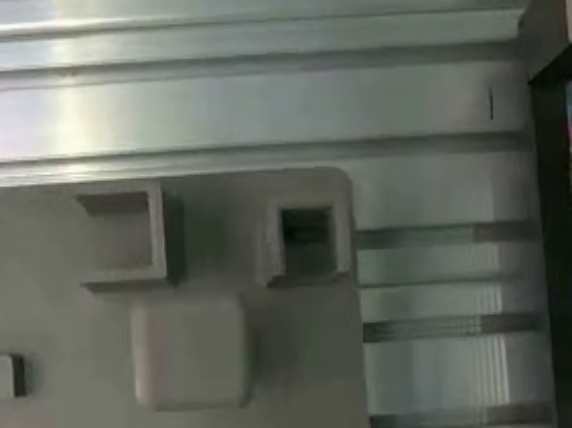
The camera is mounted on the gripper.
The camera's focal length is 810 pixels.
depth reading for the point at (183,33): 35.9 centimetres
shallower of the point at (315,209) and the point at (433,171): the point at (315,209)
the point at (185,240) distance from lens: 33.7 centimetres
